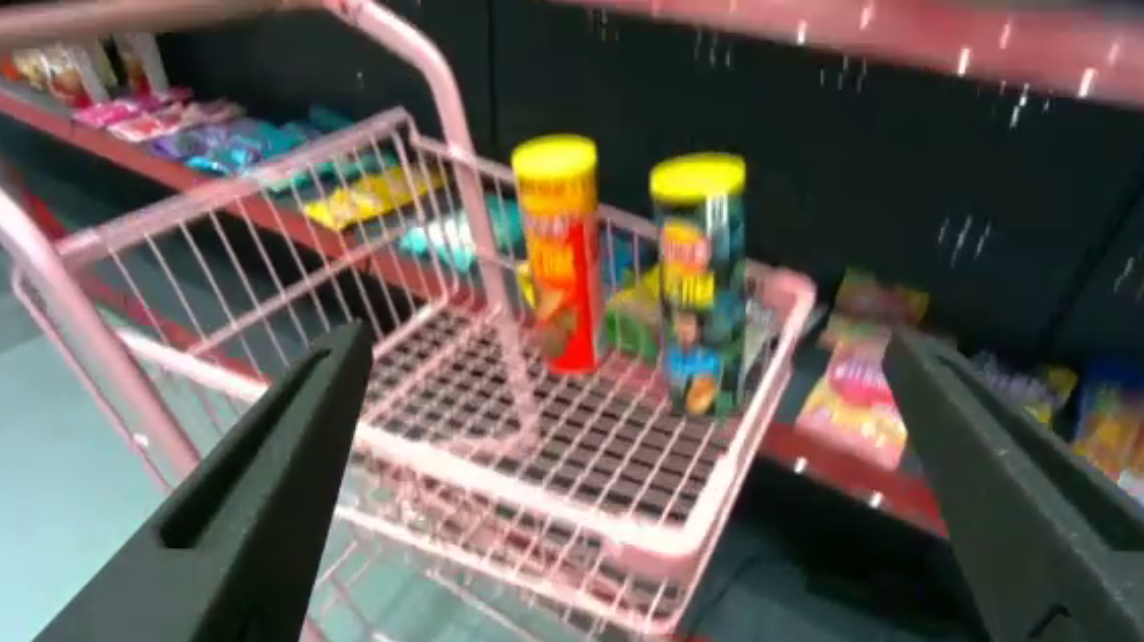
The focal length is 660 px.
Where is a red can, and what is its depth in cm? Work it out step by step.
Position in the image: (559, 254)
Edge pixels: (527, 253), (596, 253)
Size in the image = 596 - 527 = 69 px
Real size ~ 6.0 cm
Distance = focal length * real size / size in the image = 660 * 6.0 / 69 = 57.4 cm
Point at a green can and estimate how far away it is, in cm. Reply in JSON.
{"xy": [700, 273], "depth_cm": 50.2}
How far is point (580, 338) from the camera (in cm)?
62.2
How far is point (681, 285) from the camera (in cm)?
51.3
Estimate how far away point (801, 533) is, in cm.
108.6
